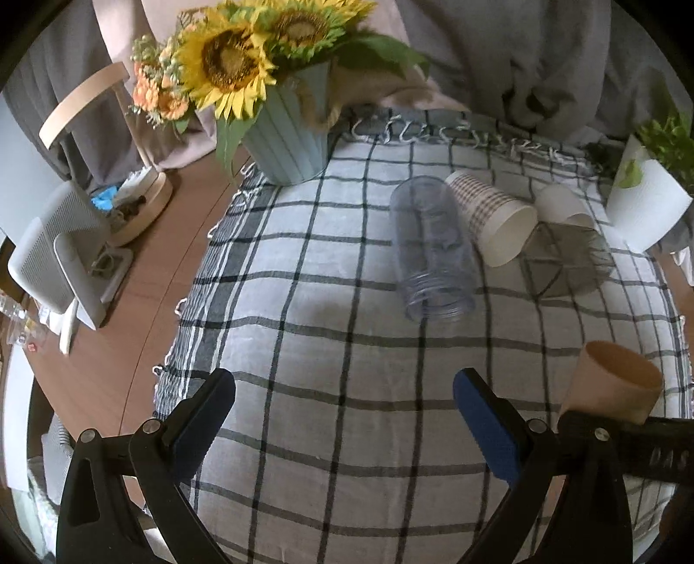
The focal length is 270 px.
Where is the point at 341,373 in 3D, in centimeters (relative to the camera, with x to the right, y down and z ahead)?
(-0.2, 6.3, 20.6)

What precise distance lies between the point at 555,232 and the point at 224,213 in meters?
0.410

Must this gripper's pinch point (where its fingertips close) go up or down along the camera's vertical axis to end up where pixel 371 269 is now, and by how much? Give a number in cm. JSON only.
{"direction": "up", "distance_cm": 5.9}

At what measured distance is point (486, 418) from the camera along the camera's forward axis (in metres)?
0.075

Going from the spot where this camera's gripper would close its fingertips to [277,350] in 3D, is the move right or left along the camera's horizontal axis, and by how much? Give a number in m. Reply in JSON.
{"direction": "left", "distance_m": 0.057}

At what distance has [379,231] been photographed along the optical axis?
27.3 cm

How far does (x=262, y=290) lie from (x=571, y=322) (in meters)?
0.316

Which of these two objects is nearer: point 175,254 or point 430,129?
point 175,254

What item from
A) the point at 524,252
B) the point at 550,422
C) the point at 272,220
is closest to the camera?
the point at 550,422

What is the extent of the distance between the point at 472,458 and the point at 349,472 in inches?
3.71

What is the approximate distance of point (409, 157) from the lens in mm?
342

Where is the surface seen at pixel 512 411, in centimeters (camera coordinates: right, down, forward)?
(5.7, 3.9, 7.0)

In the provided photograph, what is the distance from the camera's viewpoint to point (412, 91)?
0.346 metres

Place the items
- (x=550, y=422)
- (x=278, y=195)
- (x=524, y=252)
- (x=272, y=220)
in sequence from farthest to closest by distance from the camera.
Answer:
(x=278, y=195), (x=272, y=220), (x=524, y=252), (x=550, y=422)

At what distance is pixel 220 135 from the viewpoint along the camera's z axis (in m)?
0.204

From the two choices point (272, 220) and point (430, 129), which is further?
point (430, 129)

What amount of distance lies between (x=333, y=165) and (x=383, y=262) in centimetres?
18.8

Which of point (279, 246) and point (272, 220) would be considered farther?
point (272, 220)

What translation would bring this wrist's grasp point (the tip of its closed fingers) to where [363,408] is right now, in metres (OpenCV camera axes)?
(0.016, 0.052, 0.060)

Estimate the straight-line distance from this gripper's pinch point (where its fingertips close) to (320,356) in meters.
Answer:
0.088

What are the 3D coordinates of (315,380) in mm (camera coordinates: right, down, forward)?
(-22, 69, 206)

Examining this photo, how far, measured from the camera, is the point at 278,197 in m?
0.327

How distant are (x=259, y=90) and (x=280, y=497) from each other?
1.029ft

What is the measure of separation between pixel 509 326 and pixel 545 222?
128 mm

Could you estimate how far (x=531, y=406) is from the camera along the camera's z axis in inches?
6.57

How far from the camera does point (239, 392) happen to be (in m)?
0.206

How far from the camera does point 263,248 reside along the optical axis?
0.284 meters
